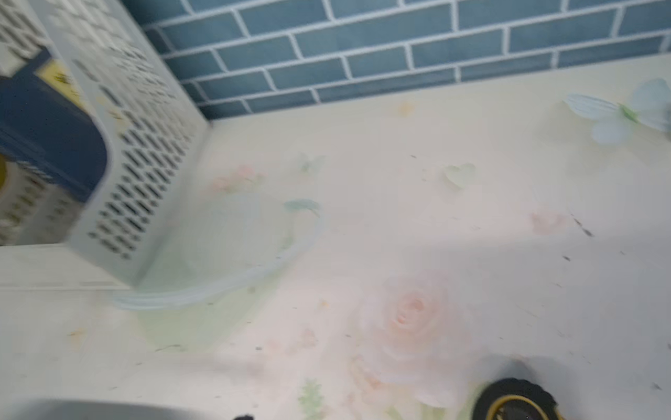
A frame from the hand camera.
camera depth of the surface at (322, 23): 19 inches.
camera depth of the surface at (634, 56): 17 inches.
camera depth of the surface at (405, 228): 15 inches.
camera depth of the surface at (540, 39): 17 inches.
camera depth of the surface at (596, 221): 12 inches.
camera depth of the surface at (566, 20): 17 inches.
